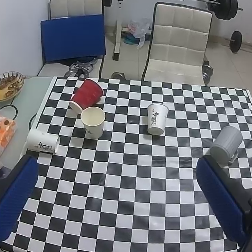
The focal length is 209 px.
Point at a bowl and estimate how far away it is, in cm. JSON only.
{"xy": [6, 86], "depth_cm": 81.5}
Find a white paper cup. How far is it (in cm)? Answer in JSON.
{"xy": [43, 141], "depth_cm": 58.9}
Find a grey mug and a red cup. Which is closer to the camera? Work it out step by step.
Grey mug: pixel (226, 144), depth ≈ 56.1 cm
Red cup: pixel (86, 95), depth ≈ 72.3 cm
Comparison: 56.1 < 72.3
Closer to the camera: grey mug
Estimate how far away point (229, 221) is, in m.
0.07
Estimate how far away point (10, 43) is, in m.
0.96
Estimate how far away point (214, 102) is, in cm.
78.4
